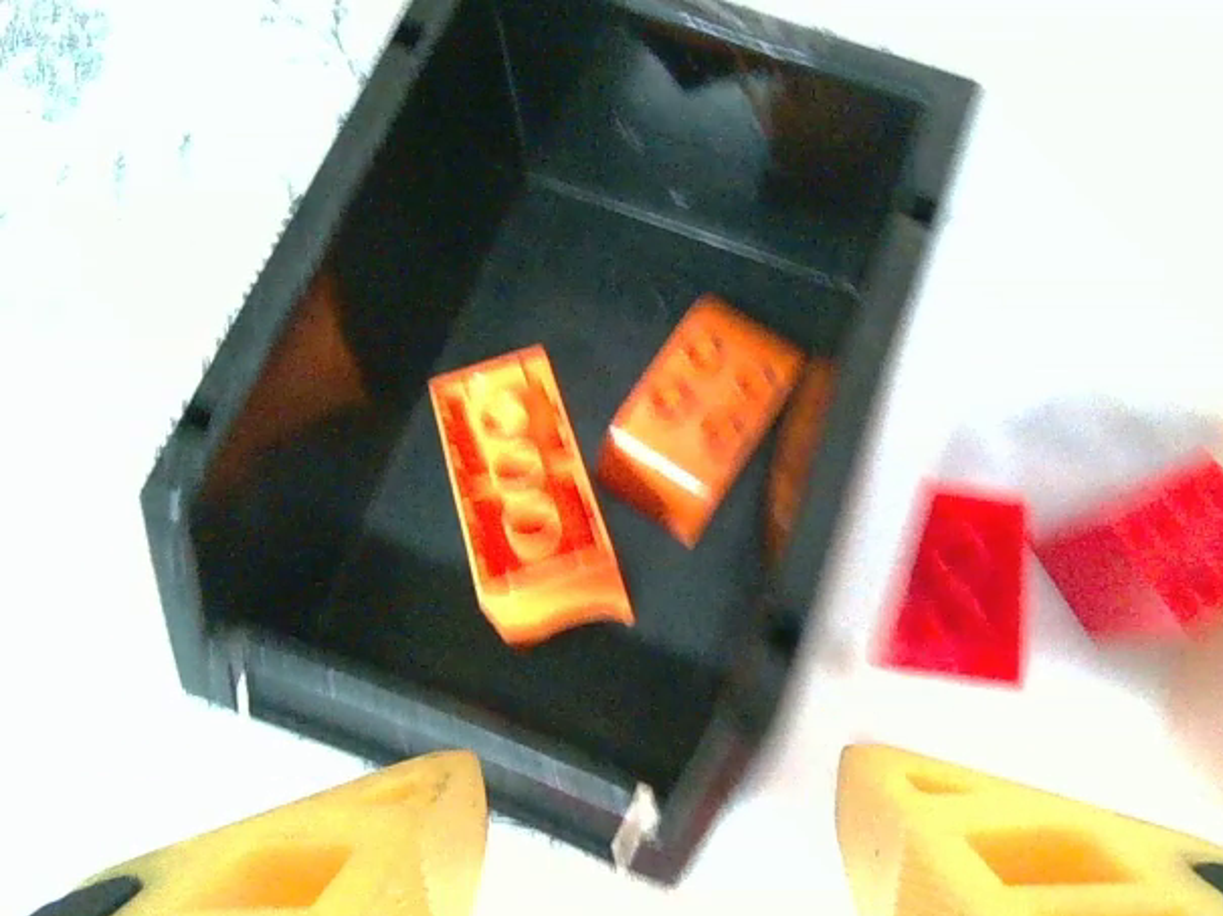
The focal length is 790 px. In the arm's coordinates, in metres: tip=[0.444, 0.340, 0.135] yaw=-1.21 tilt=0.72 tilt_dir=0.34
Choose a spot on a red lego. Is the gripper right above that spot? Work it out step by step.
Red lego: at (1165, 555)
Spot straight below the gripper: (651, 746)
Gap right in the picture ≈ 0.118 m
Gap up in the picture ≈ 0.040 m
Picture right, in the arm's axes = (cos(yaw), sin(yaw)) = (cos(-1.21), sin(-1.21)) = (0.353, -0.936)
Picture up, in the arm's axes = (-sin(yaw), cos(yaw)) = (0.936, 0.353)
Move = gap right × picture right + gap up × picture up = 0.118 × (0.353, -0.936) + 0.040 × (0.936, 0.353) = (0.079, -0.096) m
New position = tip + move = (0.444, 0.340) + (0.079, -0.096) = (0.523, 0.244) m
Length of the move = √(0.079² + (-0.096)²) = 0.124 m
Lined up (within 0.02 m)? 0.124 ≥ 0.02, so no
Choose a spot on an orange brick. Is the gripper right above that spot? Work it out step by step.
Orange brick: at (546, 571)
Spot straight below the gripper: (651, 746)
Gap right in the picture ≈ -0.023 m
Gap up in the picture ≈ 0.040 m
Picture right, in the arm's axes = (cos(yaw), sin(yaw)) = (cos(-1.21), sin(-1.21)) = (0.353, -0.936)
Picture up, in the arm's axes = (-sin(yaw), cos(yaw)) = (0.936, 0.353)
Move = gap right × picture right + gap up × picture up = -0.023 × (0.353, -0.936) + 0.040 × (0.936, 0.353) = (0.029, 0.036) m
New position = tip + move = (0.444, 0.340) + (0.029, 0.036) = (0.473, 0.376) m
Length of the move = √(0.029² + 0.036²) = 0.046 m
Lined up (within 0.02 m)? 0.046 ≥ 0.02, so no
